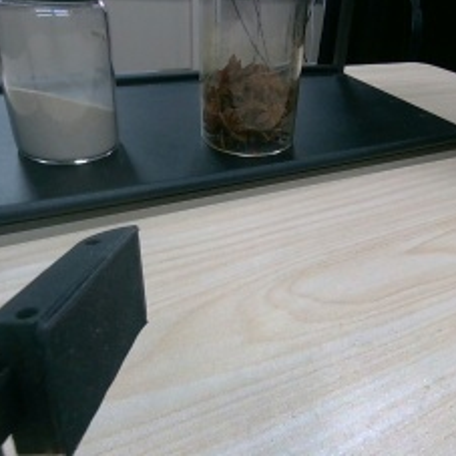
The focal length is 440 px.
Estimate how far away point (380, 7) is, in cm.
136.0
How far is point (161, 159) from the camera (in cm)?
26.9
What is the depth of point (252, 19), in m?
0.241
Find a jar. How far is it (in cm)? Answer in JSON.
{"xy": [47, 19], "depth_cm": 20.9}
